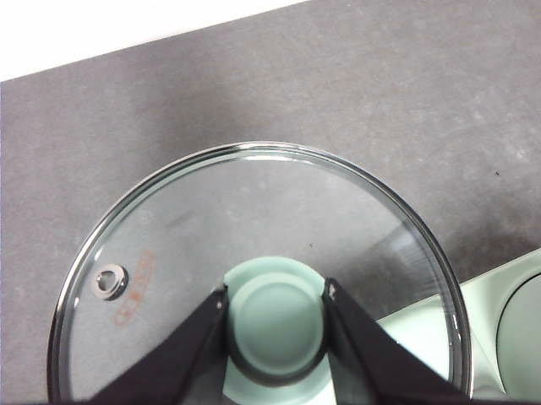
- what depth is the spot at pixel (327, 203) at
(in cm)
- Approximately 38 centimetres
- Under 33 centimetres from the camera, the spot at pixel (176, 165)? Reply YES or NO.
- YES
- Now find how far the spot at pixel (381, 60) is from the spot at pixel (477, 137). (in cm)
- Approximately 14 centimetres
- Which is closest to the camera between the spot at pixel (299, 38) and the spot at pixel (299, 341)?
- The spot at pixel (299, 341)
